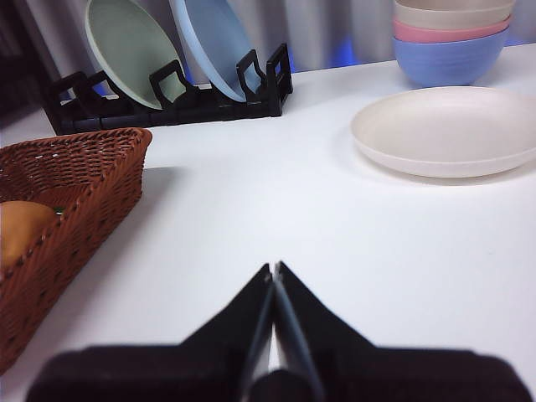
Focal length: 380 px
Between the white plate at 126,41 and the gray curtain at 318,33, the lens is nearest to the white plate.
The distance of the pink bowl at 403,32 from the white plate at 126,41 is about 421 mm.
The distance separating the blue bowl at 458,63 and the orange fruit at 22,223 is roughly 502 mm.
